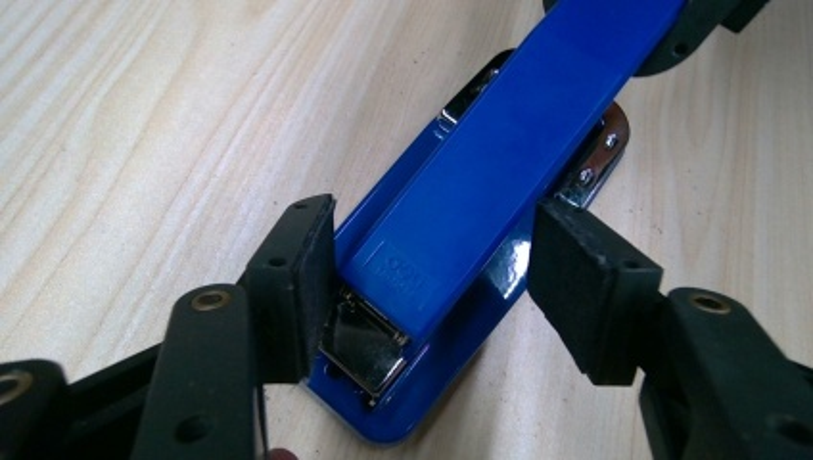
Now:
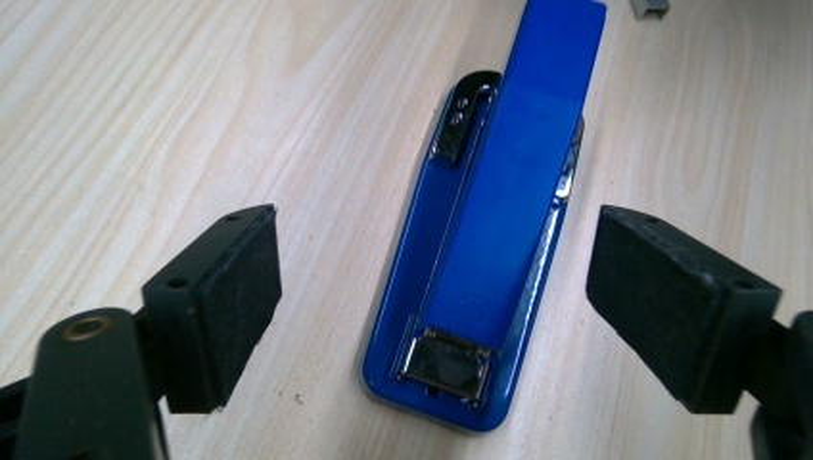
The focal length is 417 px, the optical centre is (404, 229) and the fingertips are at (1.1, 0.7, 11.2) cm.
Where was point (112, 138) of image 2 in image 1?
[25, 92]
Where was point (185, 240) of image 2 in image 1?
[120, 210]
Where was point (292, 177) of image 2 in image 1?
[252, 135]
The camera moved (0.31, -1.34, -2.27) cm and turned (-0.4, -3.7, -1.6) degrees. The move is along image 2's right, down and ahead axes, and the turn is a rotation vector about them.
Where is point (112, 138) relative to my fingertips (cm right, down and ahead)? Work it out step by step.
In image 1: (25, 92)
Lens distortion: small
With the camera's turn undone = (25, 92) rotated by (0.4, 3.7, 1.6) degrees = (74, 87)
Disparity in y = 87 - 138 = -51 px
Pixels from centre = 87 - 229 = -142 px
Depth = (focal length * move down - pixels from centre * move ahead) / disparity = (417 * (-1.34) - (-142) * (-2.27)) / (-51) = (-558.78 - 322.34) / (-51) = -881.12 / (-51) = 17.3 cm
Right of the camera ~ -12.3 cm
Down from the camera ~ -3.8 cm
Offset = (right, down, depth) - fingertips = (-12.3, -3.8, 17.3) - (1.1, 0.7, 11.2) = (-13.4, -4.5, 6.1) cm
Between the fingers? no
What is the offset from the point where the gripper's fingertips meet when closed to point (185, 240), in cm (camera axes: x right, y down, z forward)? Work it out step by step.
In image 1: (120, 210)
Lens distortion: small
With the camera's turn undone = (120, 210) rotated by (0.4, 3.7, 1.6) degrees = (158, 201)
Disparity in y = 201 - 240 = -39 px
Pixels from centre = 201 - 229 = -28 px
Depth = (focal length * move down - pixels from centre * move ahead) / disparity = (417 * (-1.34) - (-28) * (-2.27)) / (-39) = (-558.78 - 63.56) / (-39) = -622.34 / (-39) = 16.0 cm
Right of the camera = (x - centre x) * depth / focal length = (185 - 404) * 16.0 / 417 = -8.4 cm
Down from the camera = (y - centre y) * depth / focal length = (240 - 229) * 16.0 / 417 = 0.4 cm
Offset = (right, down, depth) - fingertips = (-8.4, 0.4, 16.0) - (1.1, 0.7, 11.2) = (-9.5, -0.3, 4.8) cm
Between the fingers? no
